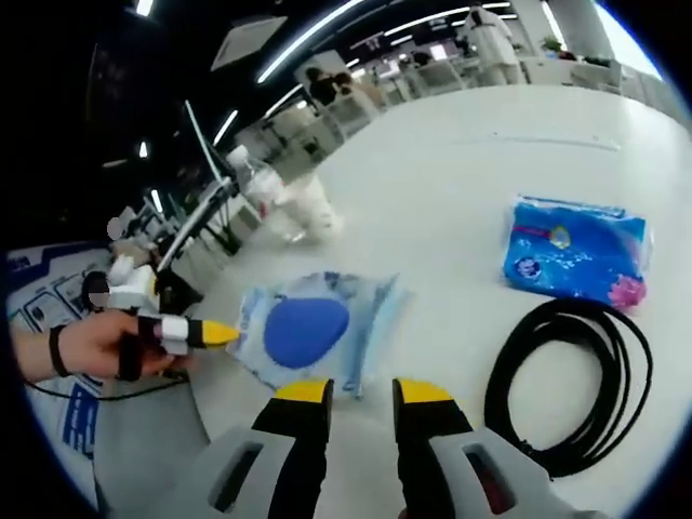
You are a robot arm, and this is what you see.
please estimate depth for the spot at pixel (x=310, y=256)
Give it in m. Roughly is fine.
0.30 m
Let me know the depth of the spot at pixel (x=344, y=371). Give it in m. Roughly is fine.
0.16 m
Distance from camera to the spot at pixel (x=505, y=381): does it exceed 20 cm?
no
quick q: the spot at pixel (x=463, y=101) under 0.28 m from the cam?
no
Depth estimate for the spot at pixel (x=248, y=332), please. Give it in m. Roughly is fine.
0.25 m
